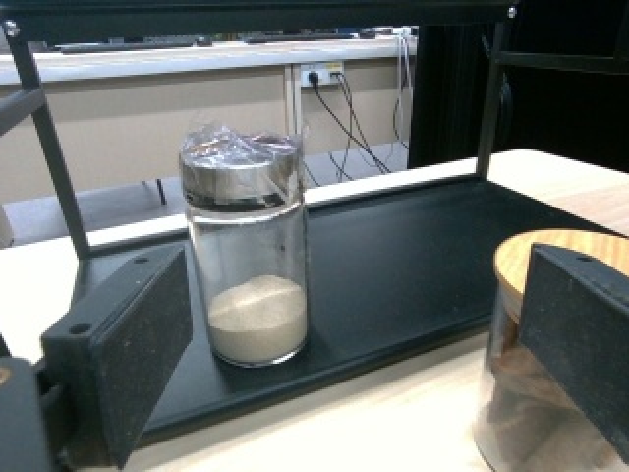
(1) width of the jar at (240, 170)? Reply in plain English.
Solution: Looks like 5.3 cm.
